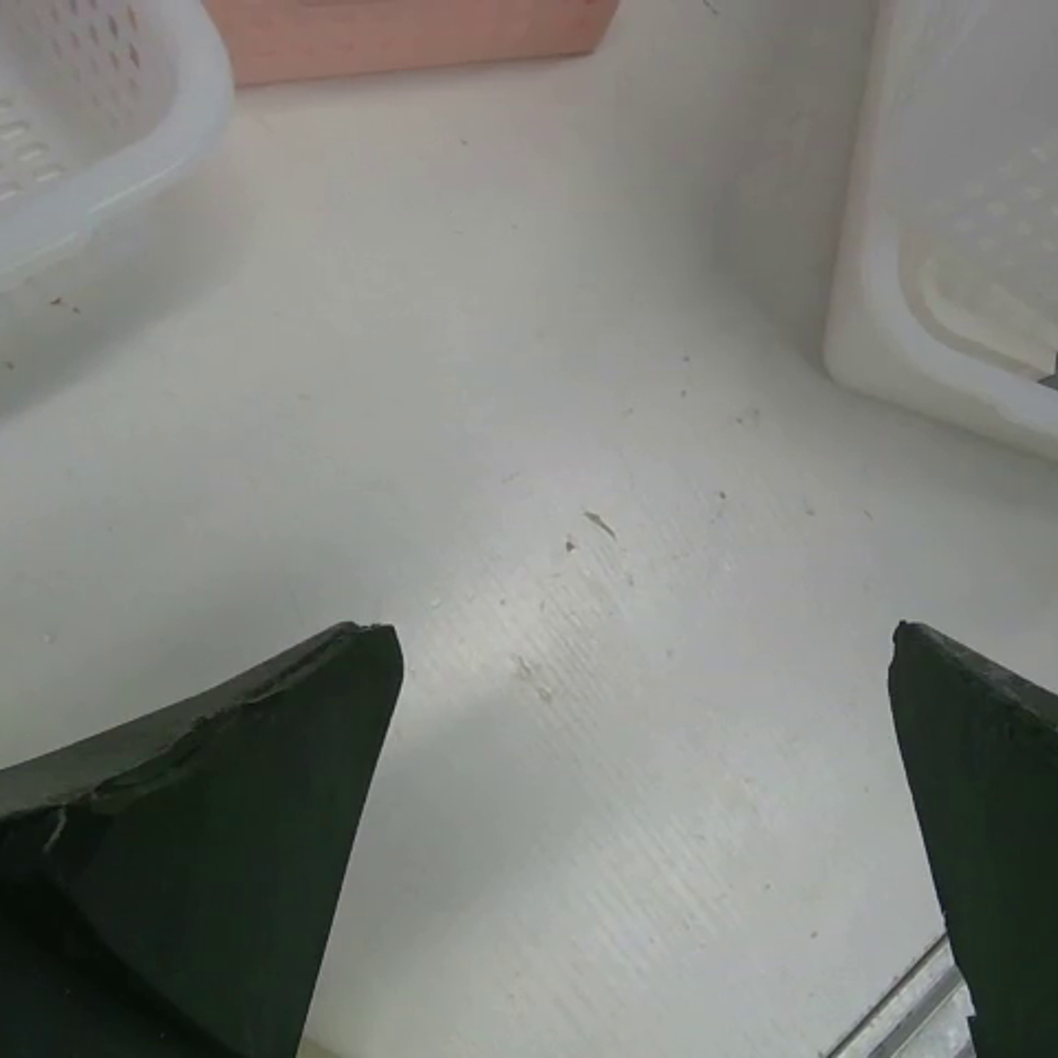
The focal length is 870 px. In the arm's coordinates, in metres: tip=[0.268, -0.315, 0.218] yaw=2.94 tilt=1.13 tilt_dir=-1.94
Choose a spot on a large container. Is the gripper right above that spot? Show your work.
Large container: pixel (276, 38)
Where the gripper would land: (473, 690)
Error right in the picture ≈ -0.089 m
Error up in the picture ≈ 0.229 m
Picture right, in the arm's axes = (cos(yaw), sin(yaw)) = (cos(2.94), sin(2.94)) = (-0.980, 0.200)
Picture up, in the arm's axes = (-sin(yaw), cos(yaw)) = (-0.200, -0.980)
Move = error right × picture right + error up × picture up = -0.089 × (-0.980, 0.200) + 0.229 × (-0.200, -0.980) = (0.041, -0.242) m
Target = tip + move = (0.268, -0.315) + (0.041, -0.242) = (0.309, -0.557) m
Length of the move = √(0.041² + (-0.242)²) = 0.245 m
Lined up (within 0.02 m)? 0.245 ≥ 0.02, so no
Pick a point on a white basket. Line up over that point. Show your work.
White basket: pixel (71, 109)
Where the gripper would land: (473, 690)
Error right in the picture ≈ -0.158 m
Error up in the picture ≈ 0.204 m
Picture right, in the arm's axes = (cos(yaw), sin(yaw)) = (cos(2.94), sin(2.94)) = (-0.980, 0.200)
Picture up, in the arm's axes = (-sin(yaw), cos(yaw)) = (-0.200, -0.980)
Move = error right × picture right + error up × picture up = -0.158 × (-0.980, 0.200) + 0.204 × (-0.200, -0.980) = (0.114, -0.232) m
Target = tip + move = (0.268, -0.315) + (0.114, -0.232) = (0.382, -0.547) m
Length of the move = √(0.114² + (-0.232)²) = 0.258 m
Lined up before moving (within 0.02 m)? 0.258 ≥ 0.02, so no
